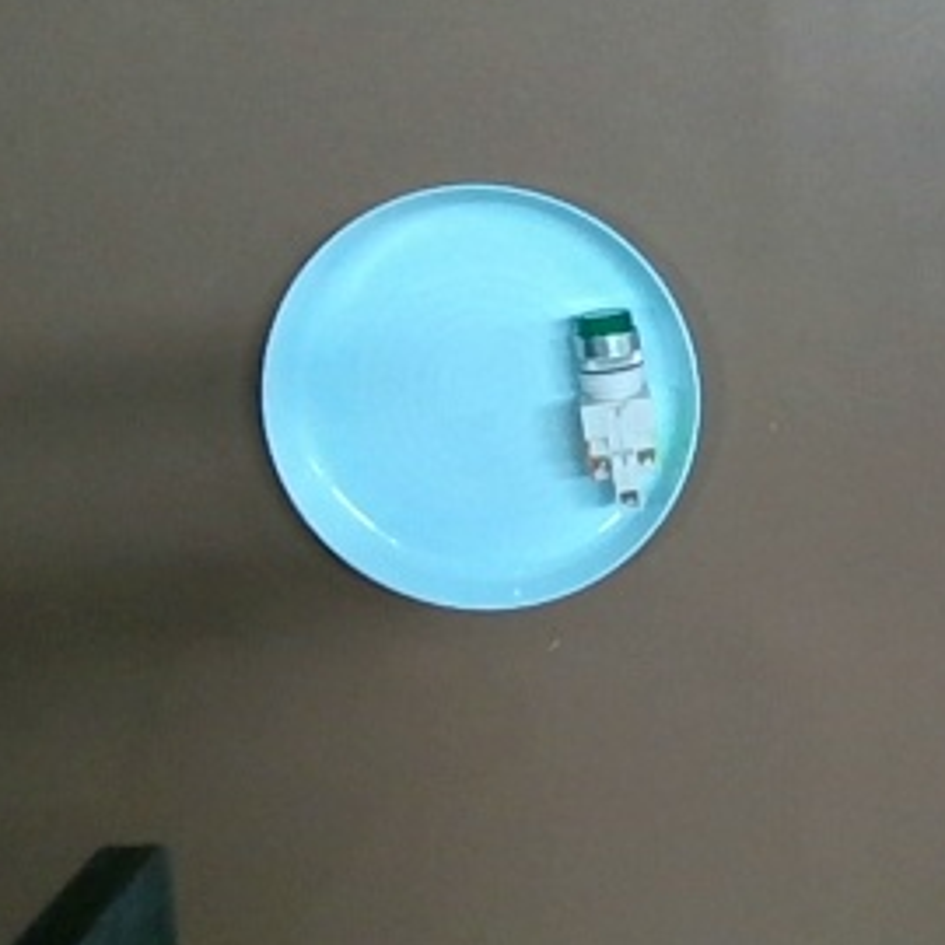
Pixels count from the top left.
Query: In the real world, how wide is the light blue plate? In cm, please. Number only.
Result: 18.4
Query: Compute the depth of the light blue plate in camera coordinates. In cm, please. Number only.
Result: 59.0
